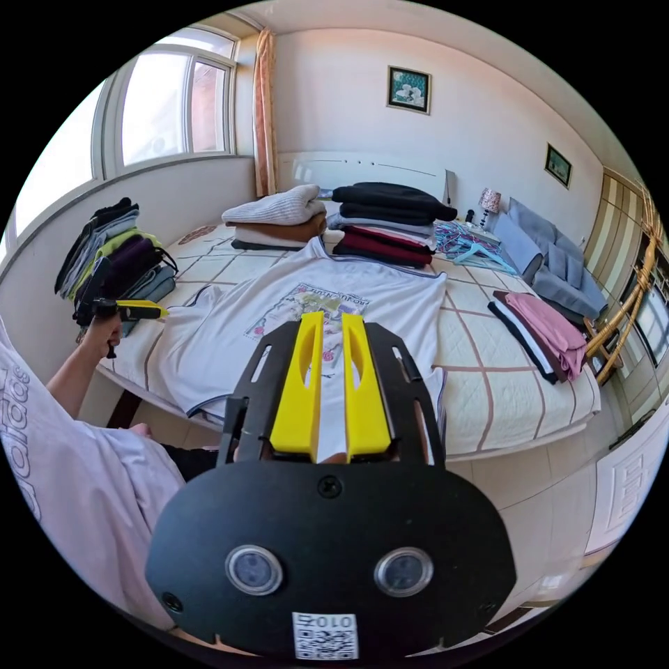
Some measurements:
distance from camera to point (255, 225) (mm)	609
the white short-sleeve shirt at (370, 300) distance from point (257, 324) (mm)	262
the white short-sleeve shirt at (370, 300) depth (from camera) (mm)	457
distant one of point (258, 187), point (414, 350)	point (258, 187)
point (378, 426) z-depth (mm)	65
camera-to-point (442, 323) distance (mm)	432
